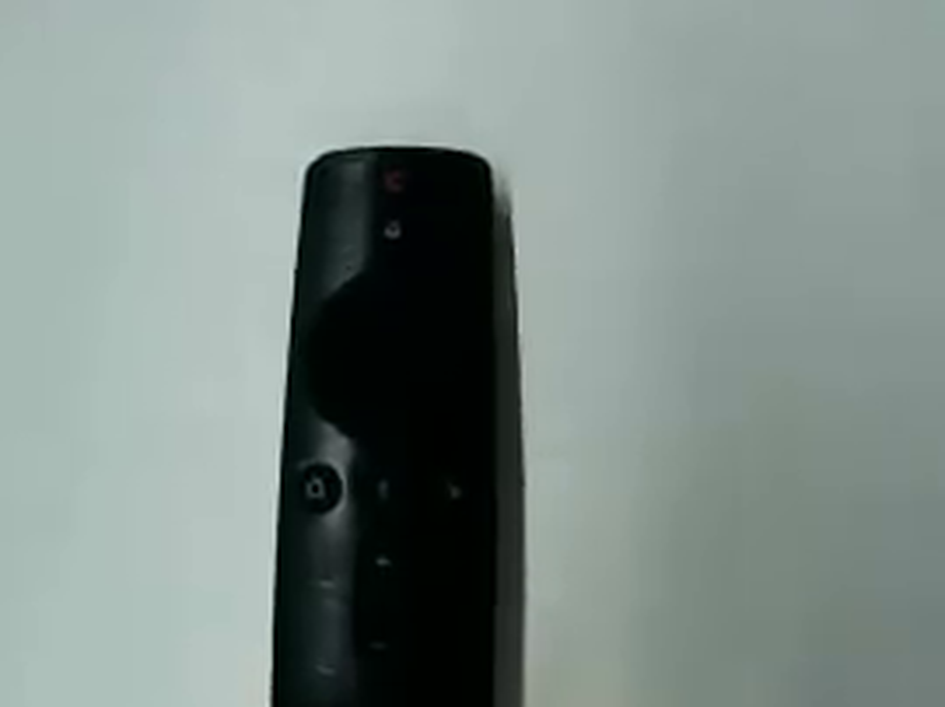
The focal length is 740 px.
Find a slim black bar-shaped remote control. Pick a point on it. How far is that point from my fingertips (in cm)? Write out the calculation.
Where the fingertips would meet: pixel (371, 668), depth ~ 12.4 cm
Slim black bar-shaped remote control: pixel (386, 589), depth ~ 11.1 cm
Forward = object depth - fingertip depth = 11.1 - 12.4 = -1.3 cm
Right of the fingertips ~ 0.3 cm
Down from the fingertips ~ -1.9 cm
Distance = sqrt(forward**2 + right**2 + down**2) = sqrt((-1.3)**2 + 0.3**2 + (-1.9)**2) = 2.3 cm
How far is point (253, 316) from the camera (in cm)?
15.1
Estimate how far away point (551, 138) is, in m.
0.148
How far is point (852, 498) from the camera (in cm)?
12.0
